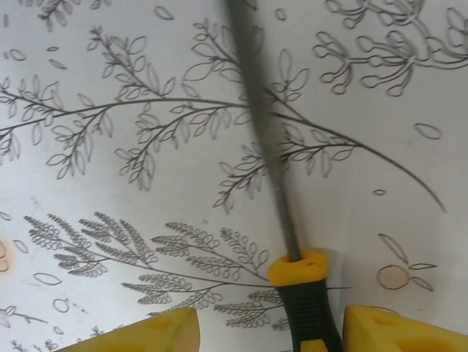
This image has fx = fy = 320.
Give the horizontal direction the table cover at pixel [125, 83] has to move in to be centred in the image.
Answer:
right
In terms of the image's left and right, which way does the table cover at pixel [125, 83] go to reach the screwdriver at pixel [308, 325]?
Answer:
right
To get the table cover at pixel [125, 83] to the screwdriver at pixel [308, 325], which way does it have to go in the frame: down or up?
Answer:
down
